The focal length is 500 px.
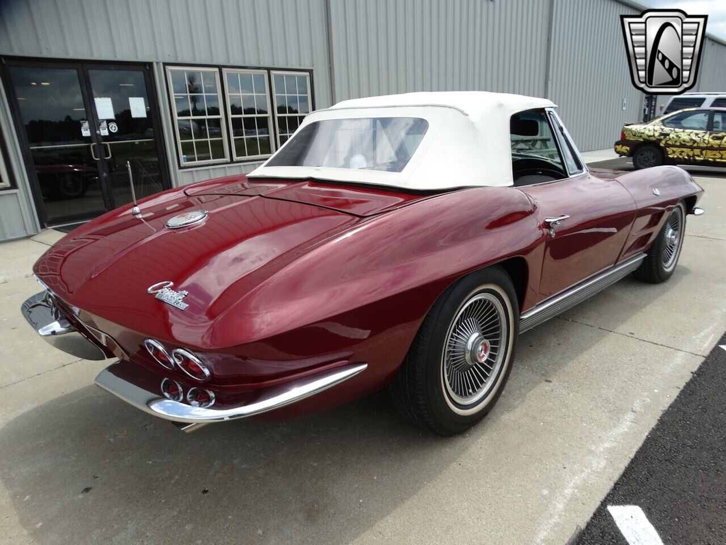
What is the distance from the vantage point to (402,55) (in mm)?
10133

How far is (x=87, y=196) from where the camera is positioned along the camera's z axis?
673 cm

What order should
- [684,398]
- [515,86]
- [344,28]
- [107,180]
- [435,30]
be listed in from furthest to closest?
[515,86] > [435,30] > [344,28] > [107,180] > [684,398]

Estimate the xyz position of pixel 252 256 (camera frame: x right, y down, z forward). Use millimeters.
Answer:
(-405, -57, 1828)

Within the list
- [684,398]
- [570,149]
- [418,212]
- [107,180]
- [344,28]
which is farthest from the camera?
[344,28]

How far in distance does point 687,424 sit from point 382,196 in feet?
5.94

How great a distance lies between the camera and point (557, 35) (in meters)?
14.5

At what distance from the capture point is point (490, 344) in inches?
95.3

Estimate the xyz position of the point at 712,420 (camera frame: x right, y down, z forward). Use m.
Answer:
(1.68, 0.72, 2.40)

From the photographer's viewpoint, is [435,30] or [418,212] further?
[435,30]

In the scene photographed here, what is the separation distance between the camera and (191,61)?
7.17 metres

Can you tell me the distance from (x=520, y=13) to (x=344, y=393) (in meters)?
14.0

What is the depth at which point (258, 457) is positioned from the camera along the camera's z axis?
2.22 metres

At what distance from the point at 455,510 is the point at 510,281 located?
3.38ft

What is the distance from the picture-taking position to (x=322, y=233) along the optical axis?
193 cm

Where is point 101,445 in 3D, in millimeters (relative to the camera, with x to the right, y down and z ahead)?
(-1222, 809, 2326)

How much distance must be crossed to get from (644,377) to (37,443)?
3167 mm

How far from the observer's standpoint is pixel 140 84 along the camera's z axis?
22.5 ft

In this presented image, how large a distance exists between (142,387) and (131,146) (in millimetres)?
6113

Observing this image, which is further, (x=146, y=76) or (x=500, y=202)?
(x=146, y=76)

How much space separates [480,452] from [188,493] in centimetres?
125

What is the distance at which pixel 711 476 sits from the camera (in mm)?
2039

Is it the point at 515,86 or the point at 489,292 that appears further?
the point at 515,86
